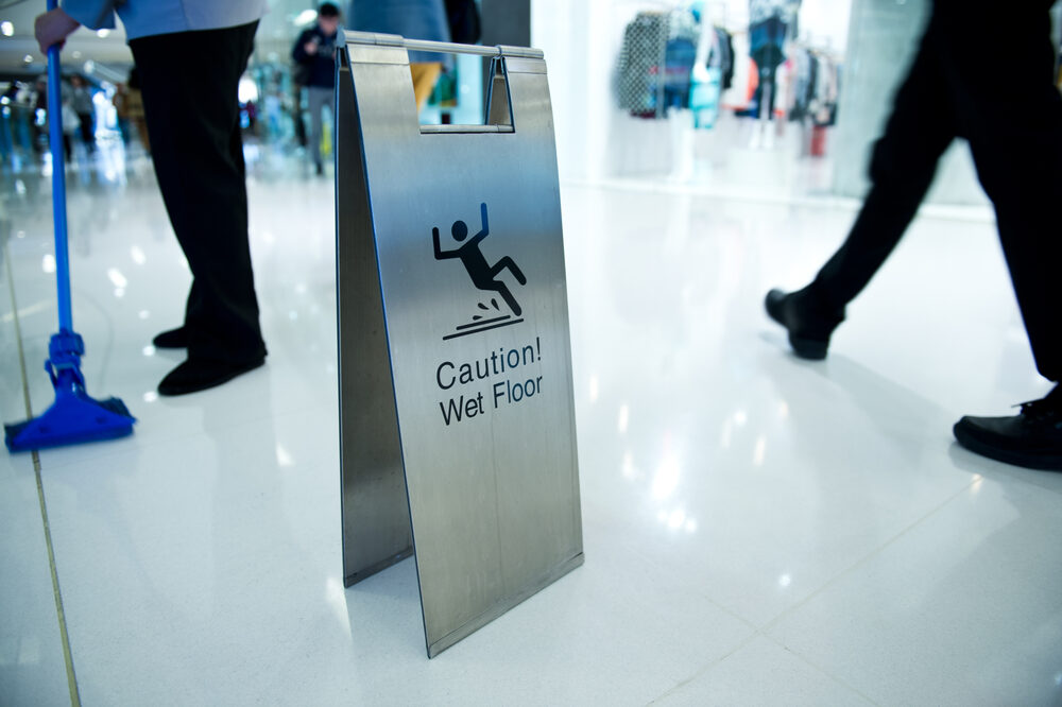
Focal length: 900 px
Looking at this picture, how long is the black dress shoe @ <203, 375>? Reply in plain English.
A ruler laid along the black dress shoe @ <203, 375> would read about 24 cm.

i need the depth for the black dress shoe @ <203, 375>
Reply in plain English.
The camera is separated from the black dress shoe @ <203, 375> by 198 cm.

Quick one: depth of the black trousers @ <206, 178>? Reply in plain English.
From where the picture was taken, the black trousers @ <206, 178> is about 189 cm away.

